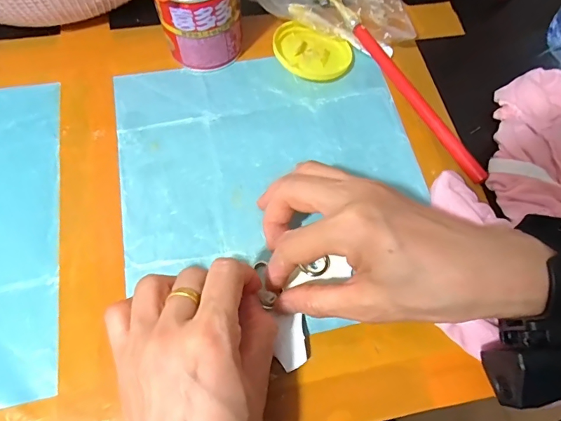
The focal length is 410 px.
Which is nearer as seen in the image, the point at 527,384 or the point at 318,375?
the point at 527,384

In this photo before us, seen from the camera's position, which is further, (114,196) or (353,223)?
(114,196)

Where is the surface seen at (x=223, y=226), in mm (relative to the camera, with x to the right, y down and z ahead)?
(-40, 11, 293)

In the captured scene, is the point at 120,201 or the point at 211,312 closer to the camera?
the point at 211,312

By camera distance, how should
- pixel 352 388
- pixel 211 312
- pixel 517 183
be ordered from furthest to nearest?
pixel 517 183, pixel 352 388, pixel 211 312

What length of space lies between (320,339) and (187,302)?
3.76 inches

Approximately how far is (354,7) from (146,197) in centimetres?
24.3

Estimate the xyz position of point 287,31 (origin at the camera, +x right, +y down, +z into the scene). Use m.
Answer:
(0.006, -0.153, 0.355)

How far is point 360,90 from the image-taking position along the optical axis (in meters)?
0.342

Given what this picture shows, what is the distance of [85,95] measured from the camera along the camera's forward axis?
0.337 metres

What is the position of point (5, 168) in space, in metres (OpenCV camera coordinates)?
(-0.202, -0.031, 0.305)

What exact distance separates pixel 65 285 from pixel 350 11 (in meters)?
0.307

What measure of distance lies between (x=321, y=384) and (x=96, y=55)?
0.320 m

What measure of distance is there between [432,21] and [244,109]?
7.88 inches

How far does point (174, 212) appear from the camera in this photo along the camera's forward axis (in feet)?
0.974

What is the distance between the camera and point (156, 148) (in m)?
0.318

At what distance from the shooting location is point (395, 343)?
25.8cm

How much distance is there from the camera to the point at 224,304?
0.201 meters

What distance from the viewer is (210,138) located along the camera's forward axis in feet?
1.047

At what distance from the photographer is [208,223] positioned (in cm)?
29.4

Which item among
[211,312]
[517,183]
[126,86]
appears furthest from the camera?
[126,86]

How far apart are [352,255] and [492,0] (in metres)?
0.327

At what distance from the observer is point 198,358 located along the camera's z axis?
0.186 m
